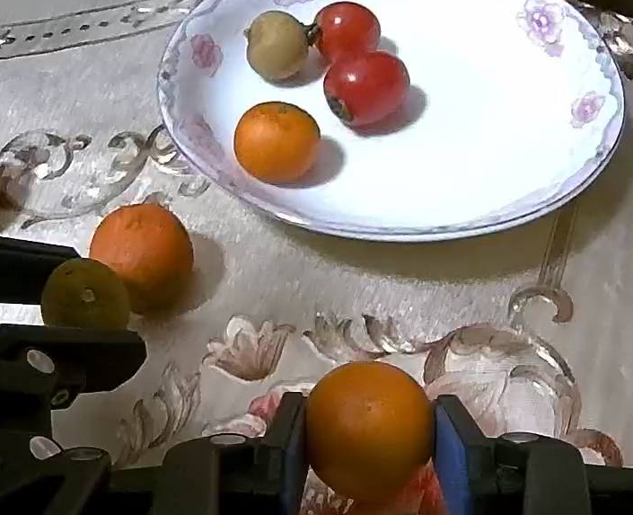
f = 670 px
### Which is farther from the spot the photo was taken from, the point at (423, 84) or the point at (145, 383)?
point at (423, 84)

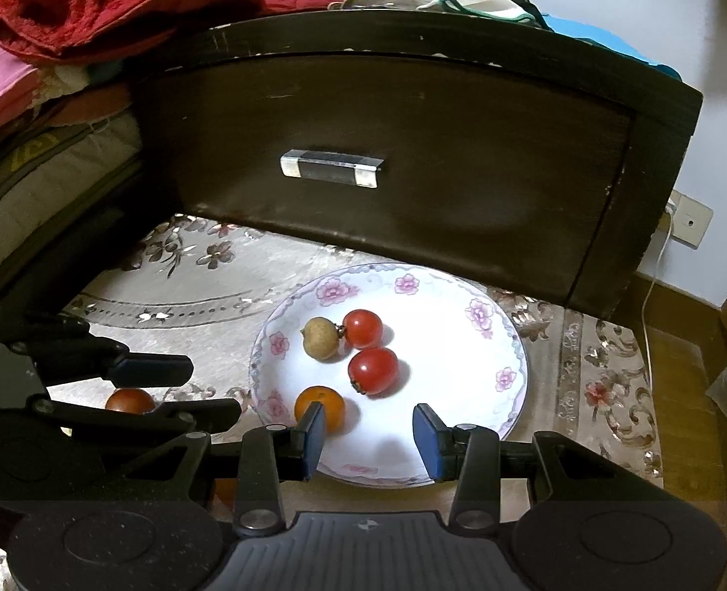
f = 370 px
### Which is farther from the spot the photo was taken from, the point at (115, 449) or the point at (188, 122)?
point at (188, 122)

